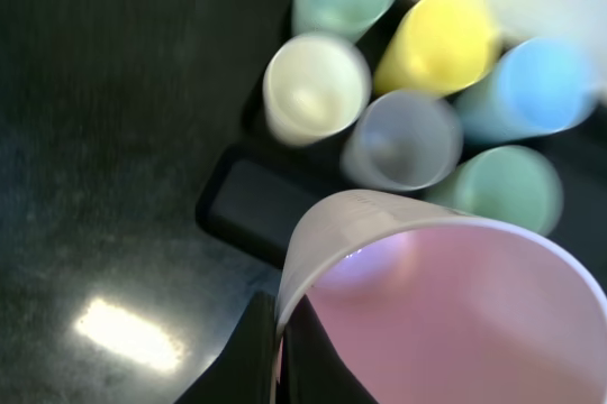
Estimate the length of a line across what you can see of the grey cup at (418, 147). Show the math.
Real size: about 7.9 cm
Endpoints: (354, 129), (458, 159)
Size in pixels = sqrt((458 - 354)^2 + (159 - 129)^2) = 108 px
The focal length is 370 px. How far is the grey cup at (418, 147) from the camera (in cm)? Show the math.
Distance from the camera = focal length * real size / size in pixels = 370 * 7.9 / 108 = 27.1 cm
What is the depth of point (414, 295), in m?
0.141
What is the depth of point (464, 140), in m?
0.334
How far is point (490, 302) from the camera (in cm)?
11.2
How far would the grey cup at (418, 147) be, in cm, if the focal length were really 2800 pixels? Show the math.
Distance from the camera = focal length * real size / size in pixels = 2800 * 7.9 / 108 = 204.8 cm
